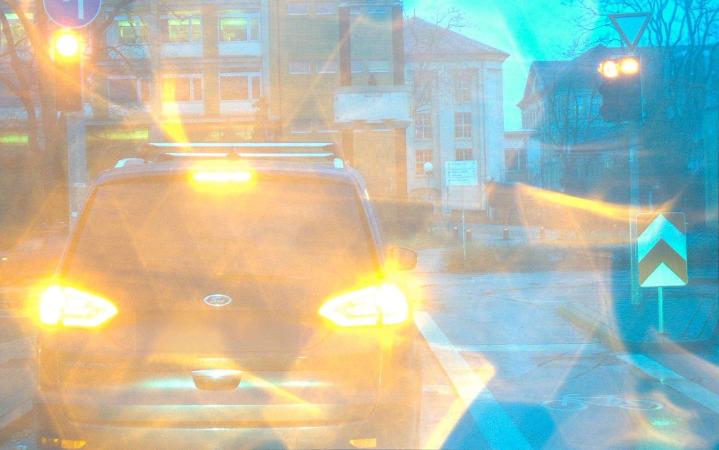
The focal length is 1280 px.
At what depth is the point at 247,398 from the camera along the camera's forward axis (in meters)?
5.50

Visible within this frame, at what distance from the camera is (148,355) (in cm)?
548

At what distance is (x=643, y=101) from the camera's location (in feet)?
43.3

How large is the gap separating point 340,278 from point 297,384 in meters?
0.49

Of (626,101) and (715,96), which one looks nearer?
(715,96)

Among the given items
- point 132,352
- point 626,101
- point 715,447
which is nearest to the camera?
point 132,352

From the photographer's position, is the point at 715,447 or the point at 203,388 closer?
the point at 203,388

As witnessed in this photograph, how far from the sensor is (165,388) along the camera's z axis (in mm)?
5478

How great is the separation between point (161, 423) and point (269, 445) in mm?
470

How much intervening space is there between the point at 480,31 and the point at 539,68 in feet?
2.94

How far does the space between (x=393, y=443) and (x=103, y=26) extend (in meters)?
8.86

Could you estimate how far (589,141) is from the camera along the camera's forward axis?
43.8 feet

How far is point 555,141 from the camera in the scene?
13.3 meters

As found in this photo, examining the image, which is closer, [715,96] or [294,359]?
[294,359]

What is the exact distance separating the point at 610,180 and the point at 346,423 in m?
8.32

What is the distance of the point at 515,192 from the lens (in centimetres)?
1349

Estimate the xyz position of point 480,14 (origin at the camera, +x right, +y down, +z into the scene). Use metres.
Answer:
(1.58, -2.62, 16.45)

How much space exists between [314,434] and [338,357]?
1.13 ft

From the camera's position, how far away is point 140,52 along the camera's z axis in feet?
44.4

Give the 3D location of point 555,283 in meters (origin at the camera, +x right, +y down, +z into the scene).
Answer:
(2.07, 0.65, 13.39)

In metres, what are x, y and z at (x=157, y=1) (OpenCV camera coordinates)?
(-2.10, -2.28, 13.50)

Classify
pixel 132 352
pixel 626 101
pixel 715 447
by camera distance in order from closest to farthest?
pixel 132 352, pixel 715 447, pixel 626 101

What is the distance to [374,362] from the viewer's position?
5.57 m
